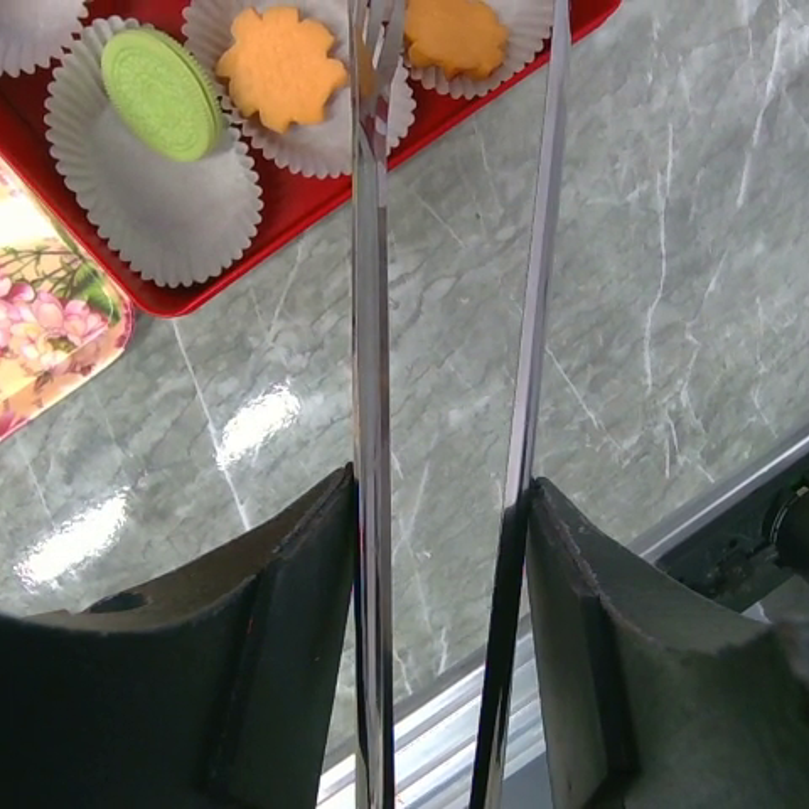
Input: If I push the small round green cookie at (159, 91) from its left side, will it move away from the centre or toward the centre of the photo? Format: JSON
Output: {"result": "toward the centre"}
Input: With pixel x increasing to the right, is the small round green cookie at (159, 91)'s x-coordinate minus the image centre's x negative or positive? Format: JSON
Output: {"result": "negative"}
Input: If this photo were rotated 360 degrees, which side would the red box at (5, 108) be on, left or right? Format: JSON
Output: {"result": "left"}
